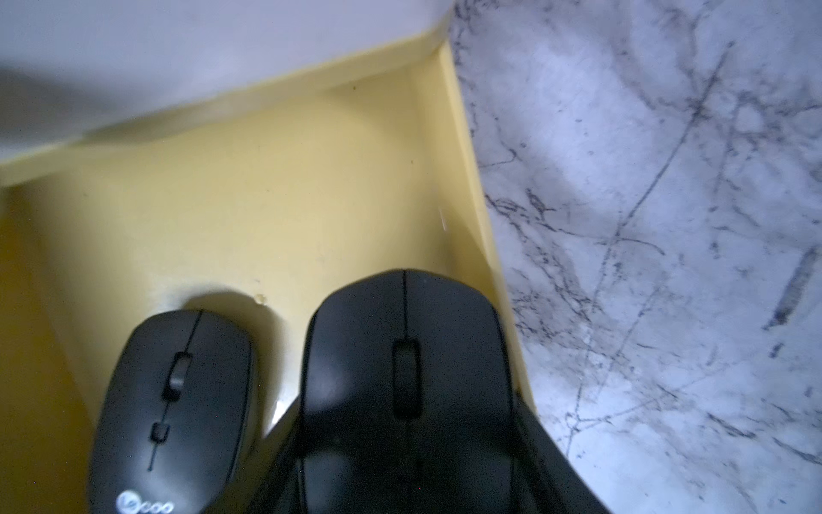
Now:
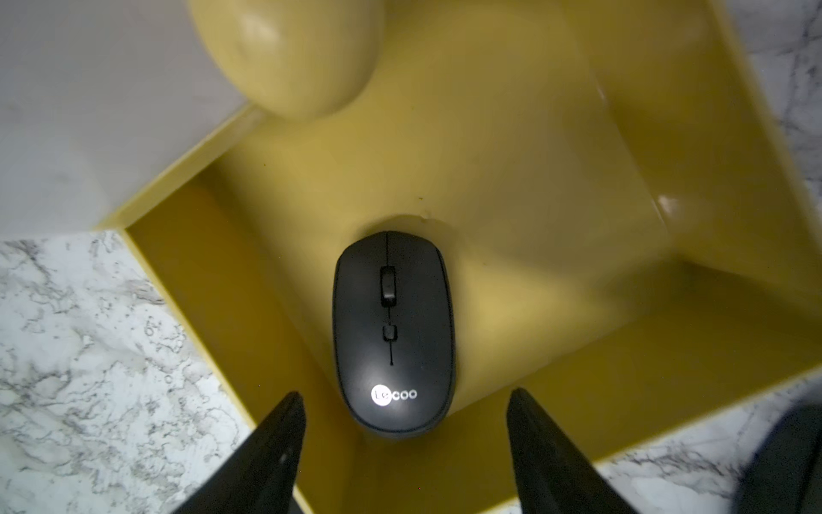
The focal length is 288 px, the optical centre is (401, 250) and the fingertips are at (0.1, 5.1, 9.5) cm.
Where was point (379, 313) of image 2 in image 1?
[155, 406]
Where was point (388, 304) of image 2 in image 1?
[170, 398]
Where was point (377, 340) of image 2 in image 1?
[142, 437]
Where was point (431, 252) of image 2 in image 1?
[242, 346]
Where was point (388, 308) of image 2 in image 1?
[168, 402]
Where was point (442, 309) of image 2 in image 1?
[233, 414]
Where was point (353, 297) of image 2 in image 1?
[134, 380]
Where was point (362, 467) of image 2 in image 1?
out of view
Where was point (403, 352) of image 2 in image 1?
[168, 457]
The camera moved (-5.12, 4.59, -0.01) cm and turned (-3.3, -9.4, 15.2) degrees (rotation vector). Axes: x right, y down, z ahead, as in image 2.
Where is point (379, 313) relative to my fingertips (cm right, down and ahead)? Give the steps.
Same point in image 1: (155, 406)
Lens distortion: small
Corrected for the turn = (155, 406) rotated by (3.3, 9.4, -15.2) degrees = (272, 416)
Disparity in x = 272 - 379 = -107 px
Pixels from centre = 272 - 401 = -129 px
Depth = (focal length * move right - pixels from centre * move ahead) / disparity = (288 * (-5.12) - (-129) * (-0.01)) / (-107) = (-1474.56 - 1.29) / (-107) = -1475.85 / (-107) = 13.8 cm
Right of the camera ≈ -1.1 cm
Down from the camera ≈ 2.8 cm
Offset = (right, down, depth) - fingertips = (-1.1, 2.8, 13.8) - (0.1, 5.1, 9.5) = (-1.2, -2.3, 4.3) cm
Would the fingertips close on that exact spot? no
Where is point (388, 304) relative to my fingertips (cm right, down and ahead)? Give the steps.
Same point in image 1: (170, 398)
Lens distortion: small
Corrected for the turn = (170, 398) rotated by (3.3, 9.4, -15.2) degrees = (281, 407)
Disparity in x = 281 - 388 = -107 px
Pixels from centre = 281 - 401 = -120 px
Depth = (focal length * move right - pixels from centre * move ahead) / disparity = (288 * (-5.12) - (-120) * (-0.01)) / (-107) = (-1474.56 - 1.2) / (-107) = -1475.76 / (-107) = 13.8 cm
Right of the camera ≈ -0.6 cm
Down from the camera ≈ 2.4 cm
Offset = (right, down, depth) - fingertips = (-0.6, 2.4, 13.8) - (0.1, 5.1, 9.5) = (-0.7, -2.7, 4.3) cm
Would the fingertips close on that exact spot? no
